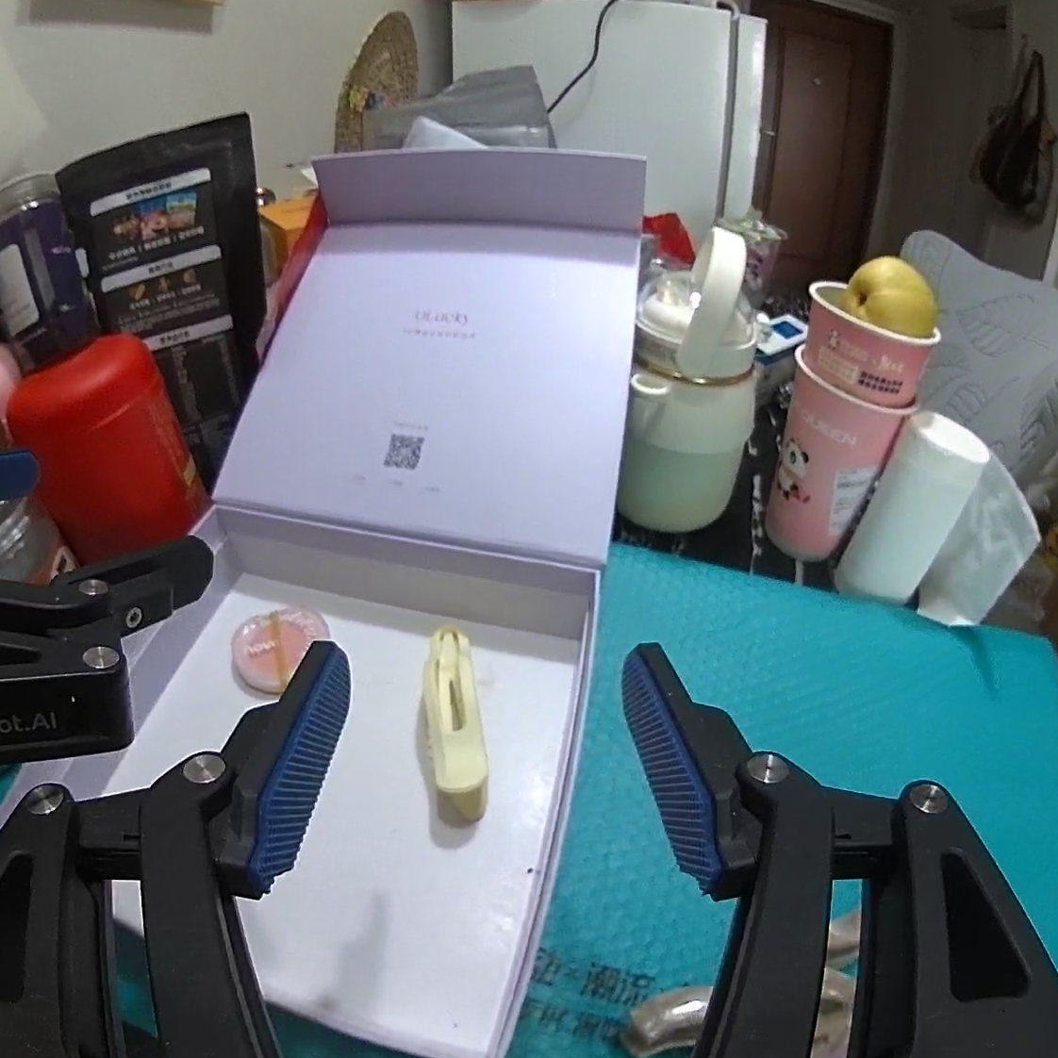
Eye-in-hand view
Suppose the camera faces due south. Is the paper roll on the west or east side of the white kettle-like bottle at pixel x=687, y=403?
west
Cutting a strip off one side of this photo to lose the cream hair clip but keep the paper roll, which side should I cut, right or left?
left
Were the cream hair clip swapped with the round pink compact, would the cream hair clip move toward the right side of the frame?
no
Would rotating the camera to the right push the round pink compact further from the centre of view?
yes
